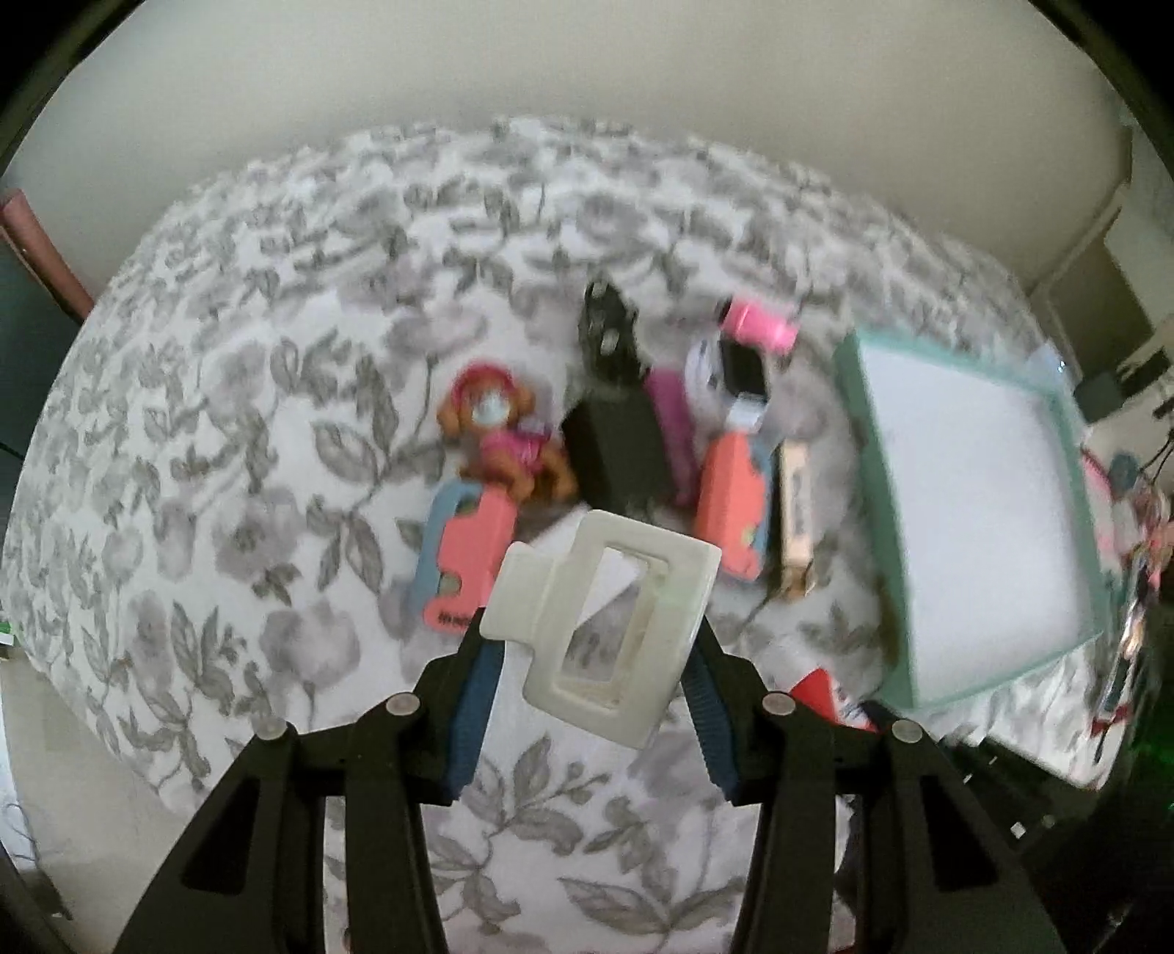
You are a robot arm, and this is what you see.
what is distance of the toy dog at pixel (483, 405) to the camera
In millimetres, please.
207 millimetres
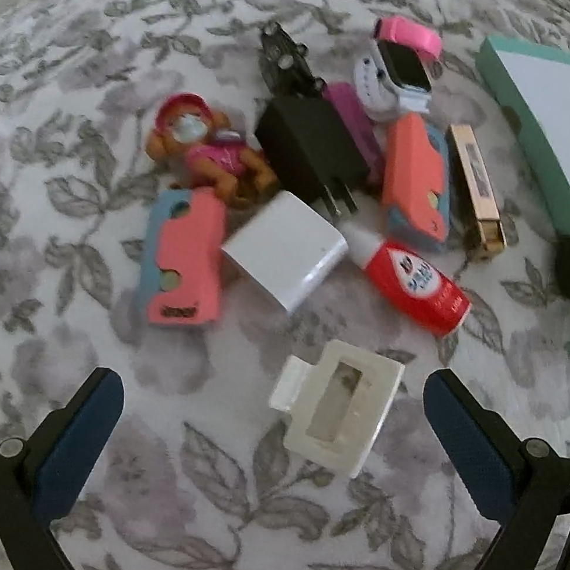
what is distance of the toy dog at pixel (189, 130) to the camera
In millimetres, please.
179 millimetres
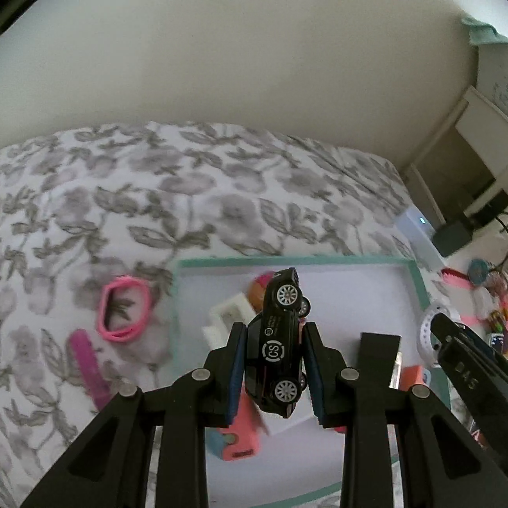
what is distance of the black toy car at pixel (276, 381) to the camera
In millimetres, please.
99 millimetres
